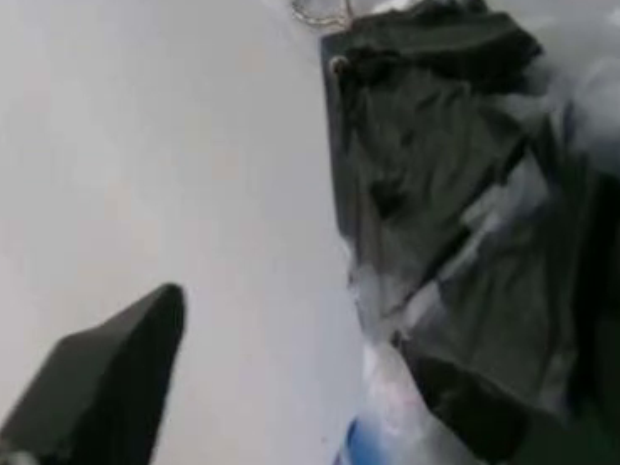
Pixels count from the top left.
**Question:** How far off is the spot at pixel (x=190, y=128) from whoever took this picture? (in centimetres)
**Answer:** about 24 cm

**Question:** How far is the spot at pixel (x=17, y=215) from me, looking through this camera? (in centimetres)
**Answer:** about 38 cm

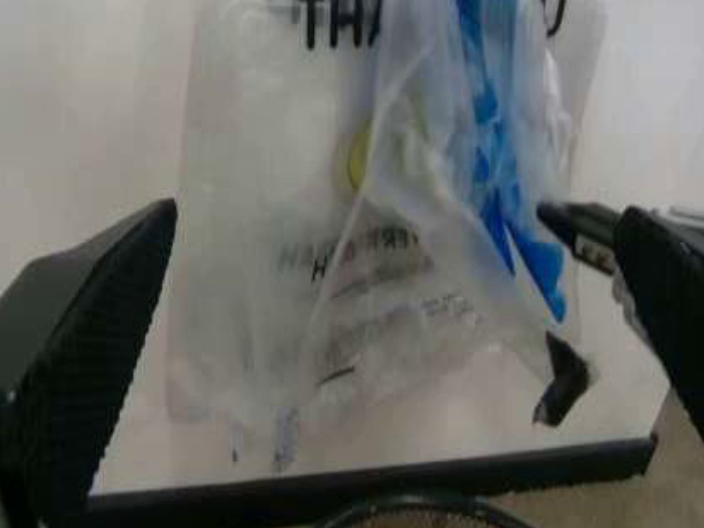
**Question:** How far off is the spot at pixel (x=289, y=108) from whoever took this picture? (in centimetres)
**Answer:** about 38 cm

**Question:** How far is the spot at pixel (x=224, y=366) from me, looking through this camera? (in centimetres)
**Answer:** about 41 cm

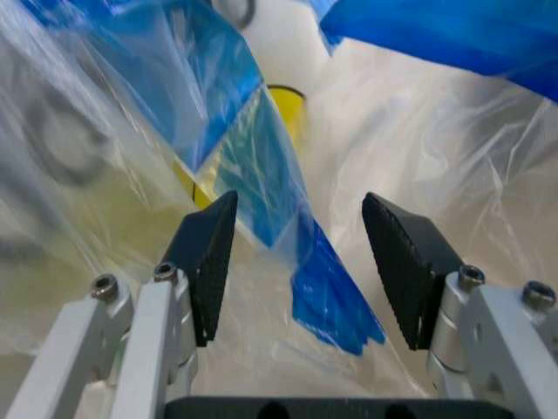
**Question:** How far off is the spot at pixel (x=308, y=65) from whoever took this picture? (in centimetres)
**Answer:** about 22 cm

**Question:** How far is the spot at pixel (x=439, y=288) from me, looking through this camera? (in centimetres)
**Answer:** about 9 cm

